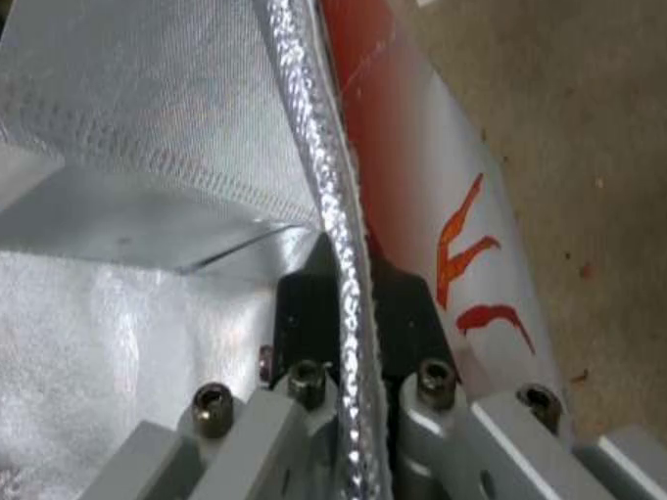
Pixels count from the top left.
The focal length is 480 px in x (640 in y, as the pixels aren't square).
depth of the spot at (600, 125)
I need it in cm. It's about 83.5 centimeters away.
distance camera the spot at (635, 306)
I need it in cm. 69.5 centimeters from the camera.
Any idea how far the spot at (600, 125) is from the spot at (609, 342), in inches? It comes to 12.1 inches.
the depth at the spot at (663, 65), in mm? I'd say 848 millimeters.
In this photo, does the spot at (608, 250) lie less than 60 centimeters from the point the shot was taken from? no
